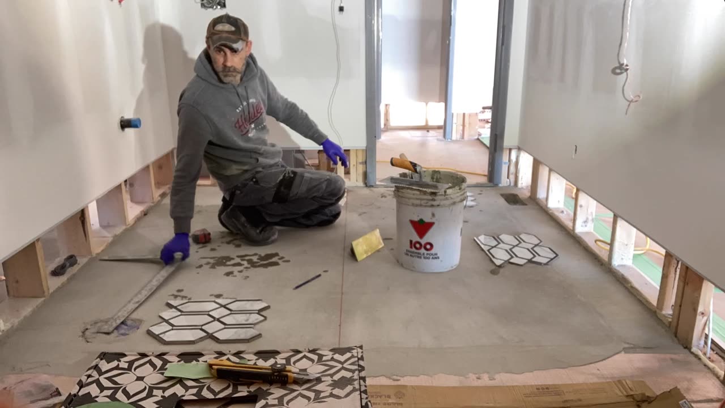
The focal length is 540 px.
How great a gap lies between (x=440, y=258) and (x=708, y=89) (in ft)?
3.86

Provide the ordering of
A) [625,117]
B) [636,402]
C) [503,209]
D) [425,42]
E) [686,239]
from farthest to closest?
[425,42] > [503,209] > [625,117] > [686,239] > [636,402]

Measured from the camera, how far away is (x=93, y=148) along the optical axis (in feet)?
8.38

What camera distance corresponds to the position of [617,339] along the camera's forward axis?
1894mm

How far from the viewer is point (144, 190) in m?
3.37

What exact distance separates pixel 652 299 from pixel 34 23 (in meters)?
2.64

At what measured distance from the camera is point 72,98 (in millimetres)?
2357

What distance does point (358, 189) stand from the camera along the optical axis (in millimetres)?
3729

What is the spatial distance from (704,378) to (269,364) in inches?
52.6

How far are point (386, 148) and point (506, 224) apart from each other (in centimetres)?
209

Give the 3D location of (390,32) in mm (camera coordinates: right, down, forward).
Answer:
(285, -1747, 5504)

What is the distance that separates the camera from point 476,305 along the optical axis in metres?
2.13

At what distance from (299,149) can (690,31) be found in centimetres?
242

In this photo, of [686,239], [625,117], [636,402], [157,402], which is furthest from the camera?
[625,117]

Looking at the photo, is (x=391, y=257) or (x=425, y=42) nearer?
(x=391, y=257)

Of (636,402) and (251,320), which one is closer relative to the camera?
(636,402)

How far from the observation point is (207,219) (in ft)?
10.3

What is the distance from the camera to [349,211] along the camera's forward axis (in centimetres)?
327

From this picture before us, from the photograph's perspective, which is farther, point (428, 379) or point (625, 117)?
point (625, 117)

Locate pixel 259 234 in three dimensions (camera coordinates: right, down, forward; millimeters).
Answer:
(-524, 153, 2742)

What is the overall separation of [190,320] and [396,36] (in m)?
4.21

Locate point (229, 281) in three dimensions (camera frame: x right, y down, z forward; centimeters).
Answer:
(-58, 34, 235)

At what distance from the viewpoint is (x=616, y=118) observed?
7.57ft
